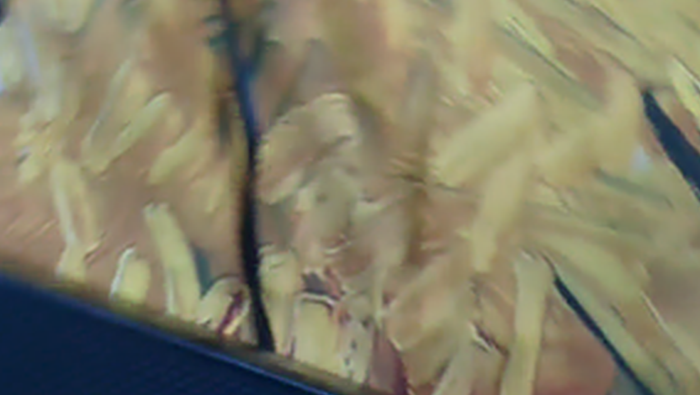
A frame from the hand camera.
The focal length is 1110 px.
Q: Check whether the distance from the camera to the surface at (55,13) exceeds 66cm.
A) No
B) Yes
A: A
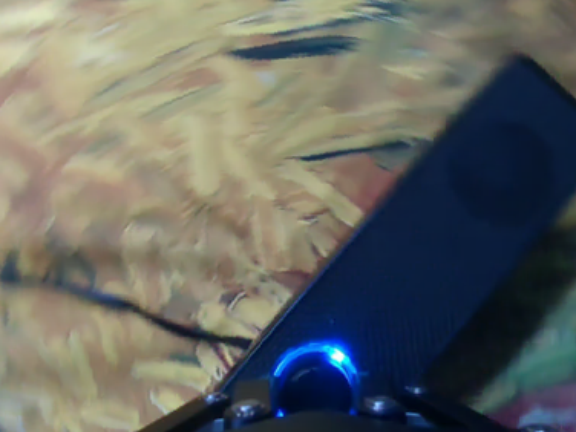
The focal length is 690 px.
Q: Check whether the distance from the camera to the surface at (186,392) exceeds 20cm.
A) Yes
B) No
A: A
